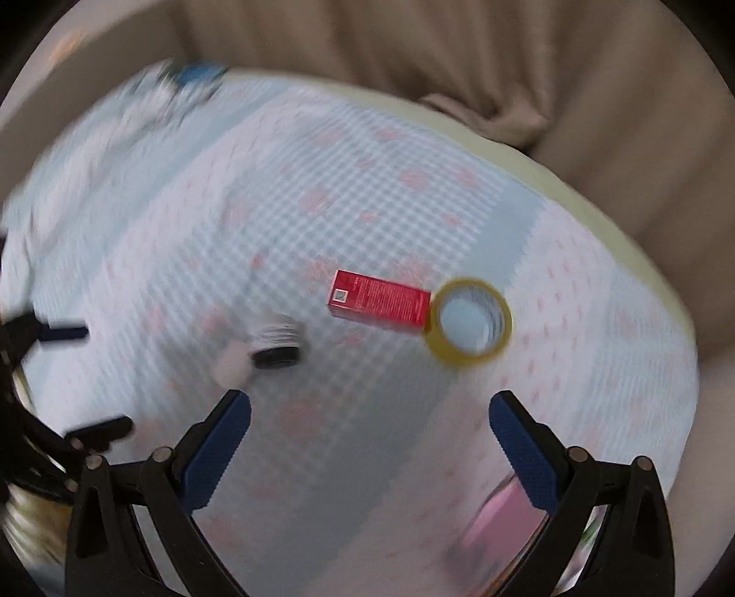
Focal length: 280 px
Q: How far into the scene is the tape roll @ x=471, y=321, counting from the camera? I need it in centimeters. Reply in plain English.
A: The camera is separated from the tape roll @ x=471, y=321 by 31.3cm.
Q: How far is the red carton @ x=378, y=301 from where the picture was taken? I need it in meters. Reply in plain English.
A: The red carton @ x=378, y=301 appears at a camera distance of 0.283m.
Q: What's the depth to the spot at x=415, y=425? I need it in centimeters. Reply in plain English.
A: The spot at x=415, y=425 has a depth from the camera of 27.3cm.
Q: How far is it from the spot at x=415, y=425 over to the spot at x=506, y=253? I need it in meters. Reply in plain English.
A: The spot at x=415, y=425 and the spot at x=506, y=253 sit about 0.254m from each other.
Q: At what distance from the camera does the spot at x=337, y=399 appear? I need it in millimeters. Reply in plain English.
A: From where the picture was taken, the spot at x=337, y=399 is about 281mm away.
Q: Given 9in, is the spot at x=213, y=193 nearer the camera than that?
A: No
